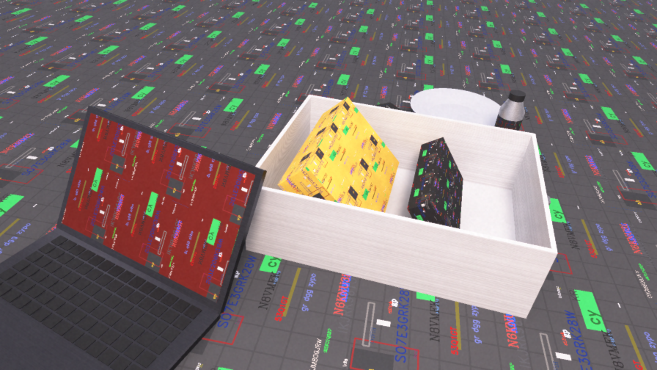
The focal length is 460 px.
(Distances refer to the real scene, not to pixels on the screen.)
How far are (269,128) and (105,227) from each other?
0.425m

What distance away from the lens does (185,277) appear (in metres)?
0.595

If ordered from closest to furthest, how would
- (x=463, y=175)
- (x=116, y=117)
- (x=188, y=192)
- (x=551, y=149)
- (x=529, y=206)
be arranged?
1. (x=188, y=192)
2. (x=116, y=117)
3. (x=529, y=206)
4. (x=463, y=175)
5. (x=551, y=149)

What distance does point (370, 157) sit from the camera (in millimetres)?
746

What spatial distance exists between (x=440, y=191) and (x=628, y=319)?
0.300m

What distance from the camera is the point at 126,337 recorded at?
1.771 ft

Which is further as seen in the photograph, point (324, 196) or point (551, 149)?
point (551, 149)

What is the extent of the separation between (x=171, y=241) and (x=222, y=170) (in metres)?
0.121

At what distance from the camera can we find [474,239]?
561mm

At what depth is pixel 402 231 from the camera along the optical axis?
584 millimetres

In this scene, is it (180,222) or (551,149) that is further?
(551,149)

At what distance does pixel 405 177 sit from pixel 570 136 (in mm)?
445

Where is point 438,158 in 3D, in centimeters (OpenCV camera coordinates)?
(17.6, -4.1, 73.2)

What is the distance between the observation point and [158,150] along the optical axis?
0.617 m

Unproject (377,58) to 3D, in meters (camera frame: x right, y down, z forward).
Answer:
(0.143, -0.372, 1.352)

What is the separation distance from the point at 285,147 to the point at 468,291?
0.355 m

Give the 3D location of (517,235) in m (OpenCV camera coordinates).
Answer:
(0.299, 0.080, 0.728)

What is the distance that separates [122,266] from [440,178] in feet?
1.549

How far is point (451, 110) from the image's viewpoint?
1091 mm

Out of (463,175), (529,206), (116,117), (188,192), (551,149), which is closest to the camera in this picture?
(188,192)

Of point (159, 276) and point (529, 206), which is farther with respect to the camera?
point (529, 206)

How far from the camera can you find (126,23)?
4.857 feet

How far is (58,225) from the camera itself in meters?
0.681
